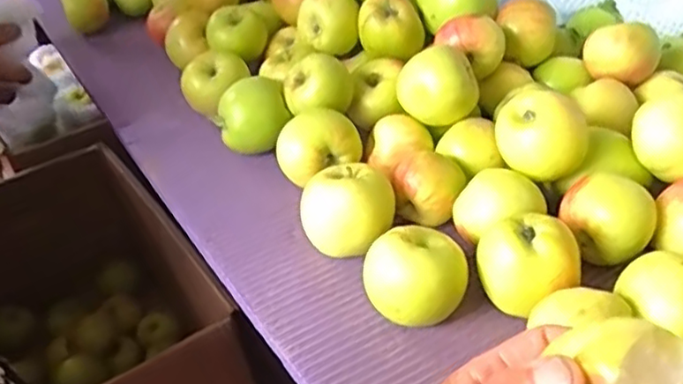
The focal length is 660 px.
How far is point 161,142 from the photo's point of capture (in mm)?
627

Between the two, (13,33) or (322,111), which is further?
(13,33)

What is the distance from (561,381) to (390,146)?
1.102 feet

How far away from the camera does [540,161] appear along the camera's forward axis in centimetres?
46.8

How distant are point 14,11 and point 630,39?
24.31 inches

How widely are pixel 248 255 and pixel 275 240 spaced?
0.024m

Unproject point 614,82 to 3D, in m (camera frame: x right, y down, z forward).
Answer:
(0.232, -0.093, 0.564)

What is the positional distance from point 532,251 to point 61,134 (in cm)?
84.8

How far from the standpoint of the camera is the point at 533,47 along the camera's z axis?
0.596 m

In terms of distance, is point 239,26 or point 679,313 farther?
point 239,26

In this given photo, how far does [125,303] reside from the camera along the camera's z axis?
3.135 ft

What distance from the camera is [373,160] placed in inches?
21.19

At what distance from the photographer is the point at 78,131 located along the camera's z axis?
3.292 feet

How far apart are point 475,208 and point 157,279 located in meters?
0.599

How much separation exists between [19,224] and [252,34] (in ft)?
1.588

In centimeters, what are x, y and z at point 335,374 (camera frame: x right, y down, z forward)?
(-0.4, 11.5, 41.2)

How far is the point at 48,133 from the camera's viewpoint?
3.316 feet

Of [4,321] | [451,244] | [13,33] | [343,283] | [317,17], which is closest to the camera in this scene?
[451,244]

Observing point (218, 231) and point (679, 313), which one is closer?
point (679, 313)

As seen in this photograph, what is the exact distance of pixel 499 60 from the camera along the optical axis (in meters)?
0.567

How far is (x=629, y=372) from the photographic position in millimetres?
209

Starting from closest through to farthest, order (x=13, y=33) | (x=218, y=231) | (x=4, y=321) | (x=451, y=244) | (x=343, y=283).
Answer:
(x=451, y=244), (x=343, y=283), (x=218, y=231), (x=13, y=33), (x=4, y=321)

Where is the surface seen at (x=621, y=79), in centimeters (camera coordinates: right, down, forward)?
(23.8, -9.6, 56.5)
